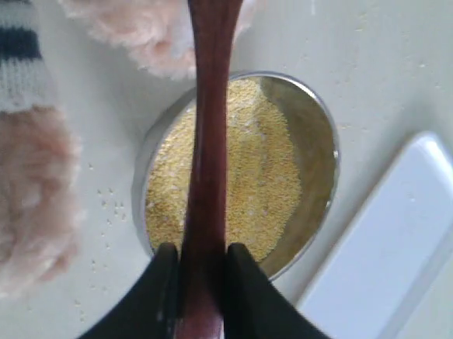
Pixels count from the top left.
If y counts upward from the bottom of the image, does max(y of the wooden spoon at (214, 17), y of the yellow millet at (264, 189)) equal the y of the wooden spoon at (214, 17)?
yes
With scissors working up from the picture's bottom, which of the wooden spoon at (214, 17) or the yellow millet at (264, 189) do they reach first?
the yellow millet
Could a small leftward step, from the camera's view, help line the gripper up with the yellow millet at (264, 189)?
no
